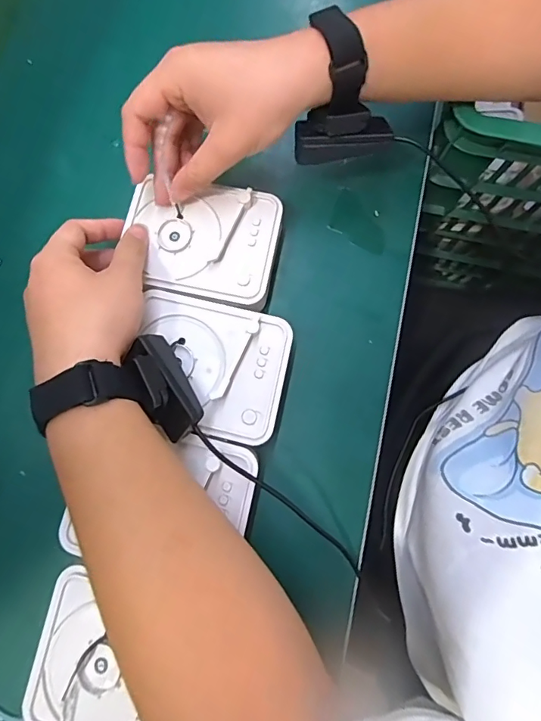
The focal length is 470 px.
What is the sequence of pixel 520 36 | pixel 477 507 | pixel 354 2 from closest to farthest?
pixel 520 36, pixel 477 507, pixel 354 2

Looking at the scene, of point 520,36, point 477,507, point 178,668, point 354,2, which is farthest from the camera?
point 354,2

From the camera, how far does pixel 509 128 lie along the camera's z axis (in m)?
0.358

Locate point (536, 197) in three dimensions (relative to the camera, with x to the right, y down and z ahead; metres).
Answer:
(0.246, -0.162, 0.446)

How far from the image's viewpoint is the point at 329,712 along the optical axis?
298 mm

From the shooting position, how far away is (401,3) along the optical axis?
0.980 feet

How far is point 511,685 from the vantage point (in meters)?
0.289

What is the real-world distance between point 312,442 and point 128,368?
0.173m

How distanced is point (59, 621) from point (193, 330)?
0.700 feet

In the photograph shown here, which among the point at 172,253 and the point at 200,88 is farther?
the point at 172,253

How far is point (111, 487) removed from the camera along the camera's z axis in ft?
0.856

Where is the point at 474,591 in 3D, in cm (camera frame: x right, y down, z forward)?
(12.3, 13.5, 33.7)

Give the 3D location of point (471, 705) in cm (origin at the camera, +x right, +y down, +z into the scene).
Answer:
(10.0, 17.1, 29.0)

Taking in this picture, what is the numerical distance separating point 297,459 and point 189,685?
0.170 metres

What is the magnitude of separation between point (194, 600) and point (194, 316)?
0.187 metres

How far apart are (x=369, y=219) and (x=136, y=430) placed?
27.7 cm

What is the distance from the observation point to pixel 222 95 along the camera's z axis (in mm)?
289

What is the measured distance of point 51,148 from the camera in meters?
0.443

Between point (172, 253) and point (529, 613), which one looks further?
point (172, 253)

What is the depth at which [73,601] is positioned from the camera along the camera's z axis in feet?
1.114

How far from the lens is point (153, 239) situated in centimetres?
36.9

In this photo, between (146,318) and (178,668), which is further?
(146,318)

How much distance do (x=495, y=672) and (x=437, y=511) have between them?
4.44 inches
